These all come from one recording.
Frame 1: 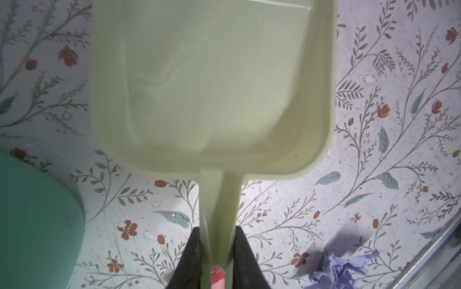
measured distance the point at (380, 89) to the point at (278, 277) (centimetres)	19.3
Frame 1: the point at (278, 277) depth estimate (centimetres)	16.7
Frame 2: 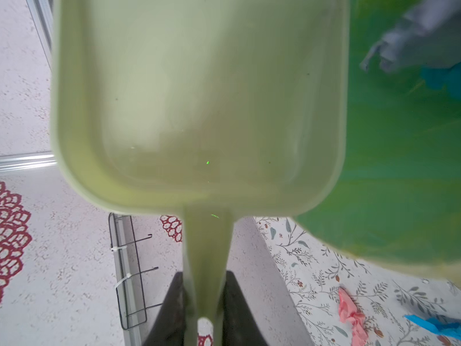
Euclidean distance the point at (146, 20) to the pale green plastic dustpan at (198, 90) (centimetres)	3.1
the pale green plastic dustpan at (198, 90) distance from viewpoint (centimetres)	8.5
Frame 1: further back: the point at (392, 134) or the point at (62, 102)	point at (392, 134)
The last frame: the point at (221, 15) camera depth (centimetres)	8.1
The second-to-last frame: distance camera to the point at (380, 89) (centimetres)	14.2
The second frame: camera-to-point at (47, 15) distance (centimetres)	27.5
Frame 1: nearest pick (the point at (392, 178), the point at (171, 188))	point at (171, 188)
